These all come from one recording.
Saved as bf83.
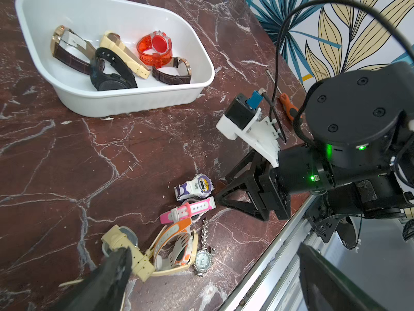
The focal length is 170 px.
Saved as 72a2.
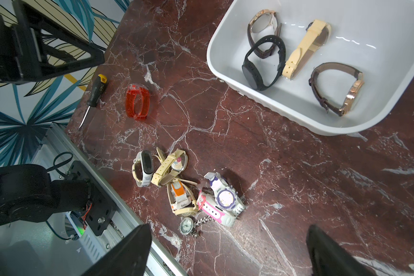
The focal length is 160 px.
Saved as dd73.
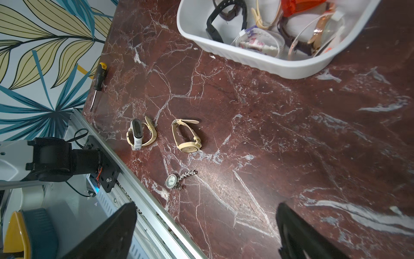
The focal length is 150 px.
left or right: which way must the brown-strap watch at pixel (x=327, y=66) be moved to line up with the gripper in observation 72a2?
left

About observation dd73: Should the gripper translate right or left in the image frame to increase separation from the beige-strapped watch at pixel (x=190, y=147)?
right

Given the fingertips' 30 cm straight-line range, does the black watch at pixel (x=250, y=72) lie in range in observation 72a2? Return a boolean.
true

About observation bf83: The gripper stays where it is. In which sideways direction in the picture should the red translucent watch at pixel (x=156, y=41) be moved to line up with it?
right

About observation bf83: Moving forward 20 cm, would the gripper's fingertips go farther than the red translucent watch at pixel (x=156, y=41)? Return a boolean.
false

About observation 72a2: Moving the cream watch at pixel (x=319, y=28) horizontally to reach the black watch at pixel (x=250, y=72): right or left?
left

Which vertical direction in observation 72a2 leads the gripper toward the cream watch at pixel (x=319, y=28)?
up

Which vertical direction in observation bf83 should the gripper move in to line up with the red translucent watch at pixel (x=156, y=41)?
up

